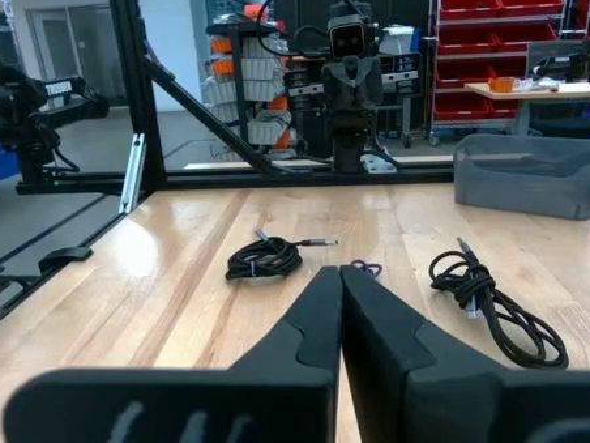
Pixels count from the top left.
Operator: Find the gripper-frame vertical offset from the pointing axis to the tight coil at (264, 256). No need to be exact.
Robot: Down by 0.16 meters.
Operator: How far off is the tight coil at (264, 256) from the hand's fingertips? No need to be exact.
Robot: 0.36 meters.
